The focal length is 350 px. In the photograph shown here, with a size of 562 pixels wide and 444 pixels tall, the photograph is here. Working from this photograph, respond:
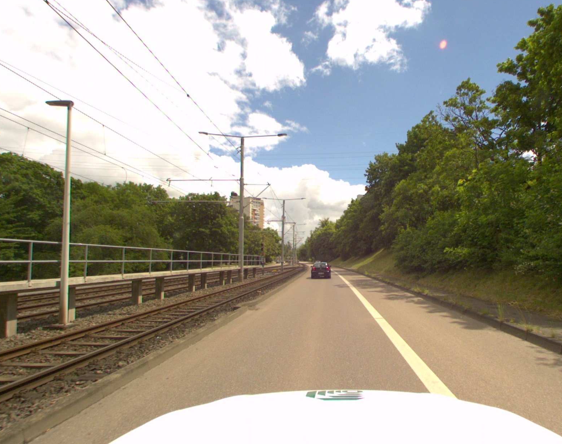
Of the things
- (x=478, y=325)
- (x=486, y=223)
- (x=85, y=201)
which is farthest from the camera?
(x=85, y=201)

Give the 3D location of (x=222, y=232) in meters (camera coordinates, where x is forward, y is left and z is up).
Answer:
(82.69, 12.72, -2.55)

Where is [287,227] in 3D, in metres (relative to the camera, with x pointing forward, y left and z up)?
(52.74, -1.30, -0.86)

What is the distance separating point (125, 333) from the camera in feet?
27.5

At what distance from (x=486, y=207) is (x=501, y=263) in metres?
2.17

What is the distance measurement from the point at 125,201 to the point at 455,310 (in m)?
70.6

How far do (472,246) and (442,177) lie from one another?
3.30 metres

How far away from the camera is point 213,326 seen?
7839 millimetres

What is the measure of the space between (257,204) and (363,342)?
68.3 ft

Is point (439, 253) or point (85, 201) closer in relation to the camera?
point (439, 253)

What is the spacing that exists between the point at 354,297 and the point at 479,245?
567cm

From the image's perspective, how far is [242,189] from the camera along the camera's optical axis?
26733 mm

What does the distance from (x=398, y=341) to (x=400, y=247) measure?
1954cm

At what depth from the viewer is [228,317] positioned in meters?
8.96

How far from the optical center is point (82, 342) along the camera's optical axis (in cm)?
756

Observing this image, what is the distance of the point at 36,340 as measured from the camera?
7838 millimetres

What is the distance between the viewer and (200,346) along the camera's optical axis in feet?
21.0

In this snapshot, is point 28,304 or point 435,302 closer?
point 435,302

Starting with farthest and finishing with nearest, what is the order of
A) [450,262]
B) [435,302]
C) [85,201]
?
[85,201], [450,262], [435,302]

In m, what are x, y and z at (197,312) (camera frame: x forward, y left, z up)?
(10.15, 2.28, -2.57)

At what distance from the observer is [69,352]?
6.61m

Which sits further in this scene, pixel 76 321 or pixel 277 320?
pixel 76 321

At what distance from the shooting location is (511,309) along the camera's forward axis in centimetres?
823
